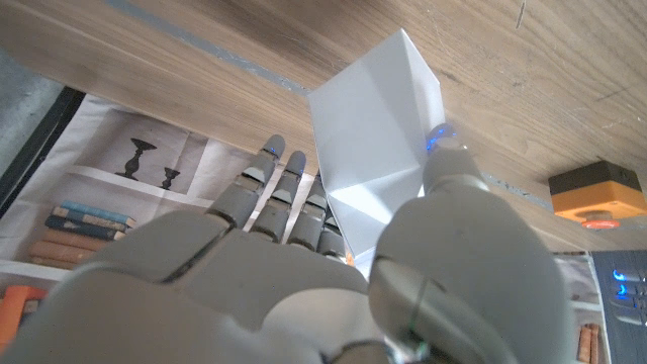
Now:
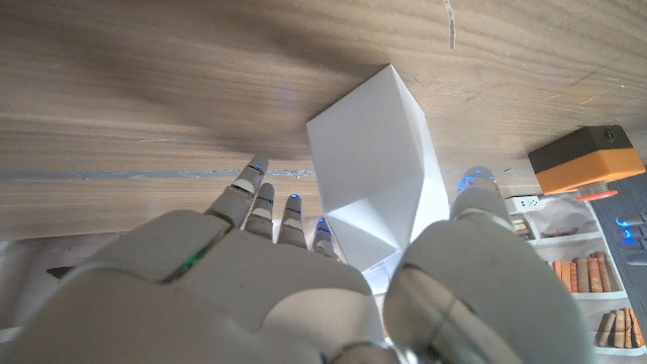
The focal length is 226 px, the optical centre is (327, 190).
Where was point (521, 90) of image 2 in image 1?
[557, 90]
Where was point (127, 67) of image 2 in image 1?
out of view
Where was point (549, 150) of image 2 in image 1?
[568, 175]
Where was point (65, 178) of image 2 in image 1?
[208, 51]
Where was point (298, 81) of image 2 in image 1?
[407, 19]
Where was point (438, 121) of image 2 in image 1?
[485, 101]
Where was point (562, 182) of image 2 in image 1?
[573, 204]
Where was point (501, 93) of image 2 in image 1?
[541, 88]
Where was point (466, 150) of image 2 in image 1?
[498, 148]
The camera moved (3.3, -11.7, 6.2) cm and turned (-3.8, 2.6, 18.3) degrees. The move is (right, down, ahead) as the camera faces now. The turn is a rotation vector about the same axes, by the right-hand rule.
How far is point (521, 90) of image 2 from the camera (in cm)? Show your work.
Same point in image 1: (557, 90)
Lens distortion: small, but non-square pixels can throw off triangulation
Estimated depth ≈ 19.8 cm
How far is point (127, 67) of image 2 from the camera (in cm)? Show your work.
Same point in image 1: out of view, so can't triangulate
Estimated depth ≈ 12.3 cm
